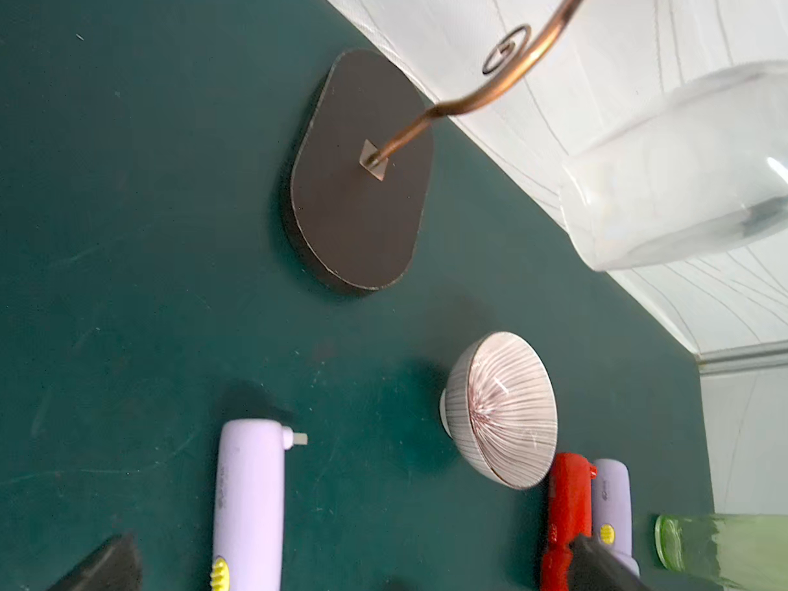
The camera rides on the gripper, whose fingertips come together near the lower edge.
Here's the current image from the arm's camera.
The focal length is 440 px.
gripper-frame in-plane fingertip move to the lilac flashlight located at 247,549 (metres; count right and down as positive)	(-0.05, 0.11)
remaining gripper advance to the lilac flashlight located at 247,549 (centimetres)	9
